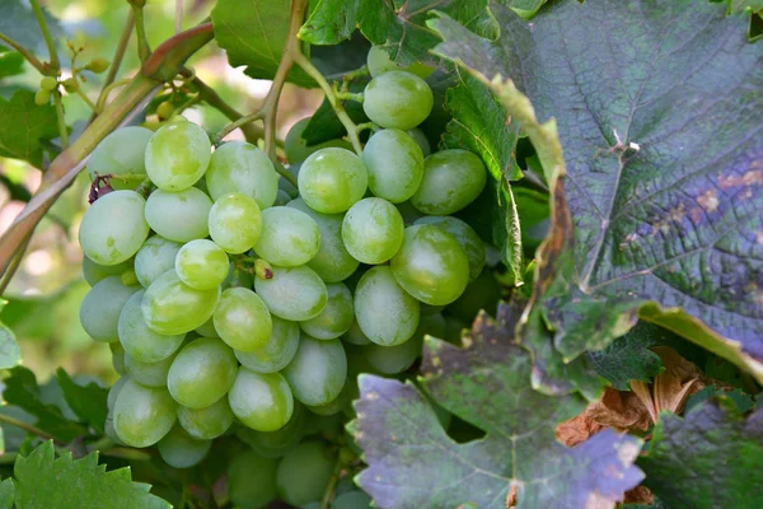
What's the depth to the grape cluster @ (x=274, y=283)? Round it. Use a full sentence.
Measured from the camera, the grape cluster @ (x=274, y=283) is 35 centimeters away.
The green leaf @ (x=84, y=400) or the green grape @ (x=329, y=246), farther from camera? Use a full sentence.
In this photo, of the green leaf @ (x=84, y=400) and the green grape @ (x=329, y=246), the more distant one is the green leaf.
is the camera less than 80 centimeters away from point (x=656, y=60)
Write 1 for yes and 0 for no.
1
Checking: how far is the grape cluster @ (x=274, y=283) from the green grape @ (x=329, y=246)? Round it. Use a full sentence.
The 3D distance between the grape cluster @ (x=274, y=283) and the green grape @ (x=329, y=246) comes to 2 centimeters.
